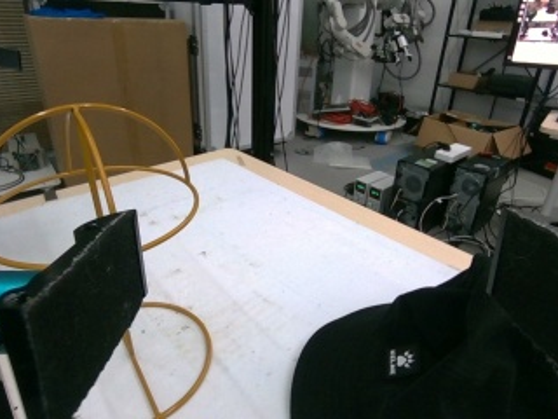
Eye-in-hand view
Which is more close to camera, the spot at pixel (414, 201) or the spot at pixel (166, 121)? the spot at pixel (414, 201)
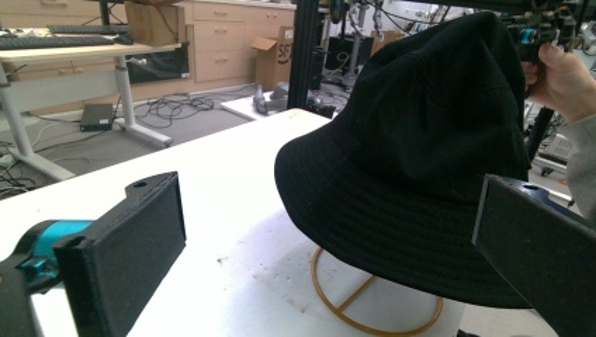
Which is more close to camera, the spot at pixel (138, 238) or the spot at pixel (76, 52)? the spot at pixel (138, 238)
